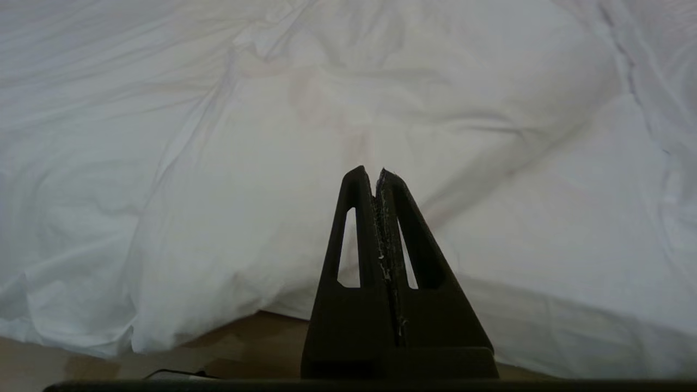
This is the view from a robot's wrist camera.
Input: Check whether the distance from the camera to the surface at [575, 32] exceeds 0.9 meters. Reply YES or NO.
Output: NO
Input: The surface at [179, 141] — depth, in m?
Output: Approximately 0.522 meters.
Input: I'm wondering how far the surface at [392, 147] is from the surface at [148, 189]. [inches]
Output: roughly 14.3 inches
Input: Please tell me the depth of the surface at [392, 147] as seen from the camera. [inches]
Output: The camera is 17.1 inches from the surface at [392, 147].
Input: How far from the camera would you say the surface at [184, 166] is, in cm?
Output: The depth is 43.9 centimeters.
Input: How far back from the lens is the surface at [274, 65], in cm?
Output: I'd estimate 51.9 centimeters.
